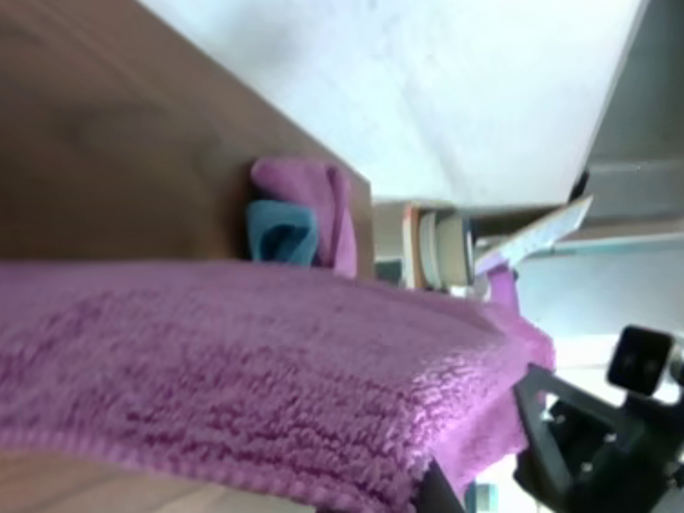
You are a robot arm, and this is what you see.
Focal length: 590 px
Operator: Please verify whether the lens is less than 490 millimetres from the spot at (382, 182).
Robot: No
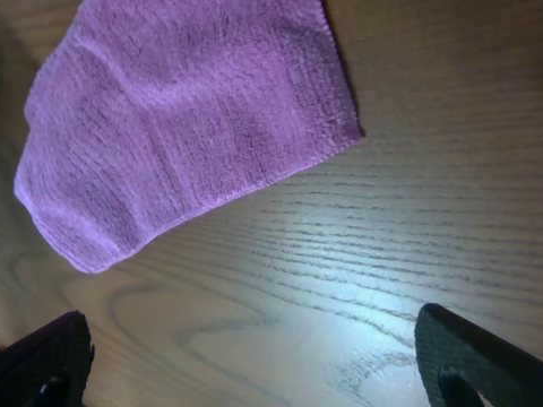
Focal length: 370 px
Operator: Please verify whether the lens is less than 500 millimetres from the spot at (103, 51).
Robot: Yes
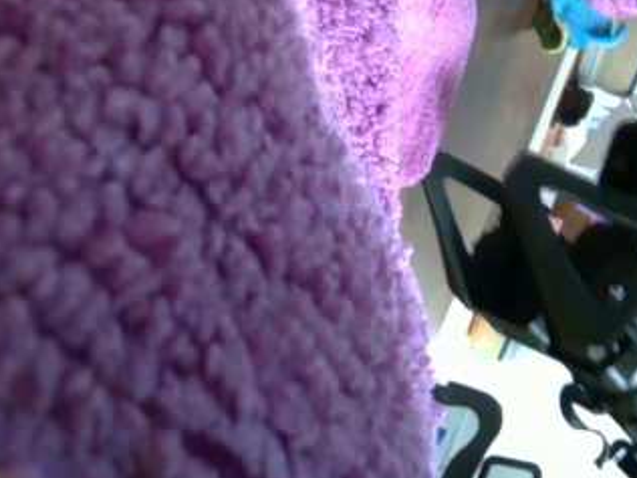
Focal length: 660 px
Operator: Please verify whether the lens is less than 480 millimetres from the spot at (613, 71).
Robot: No
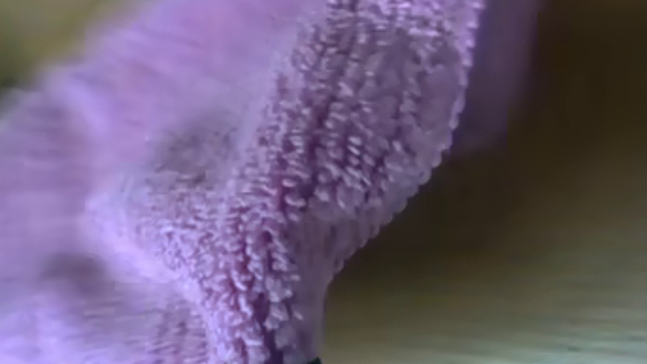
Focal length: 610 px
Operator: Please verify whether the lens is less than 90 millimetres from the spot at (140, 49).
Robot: No
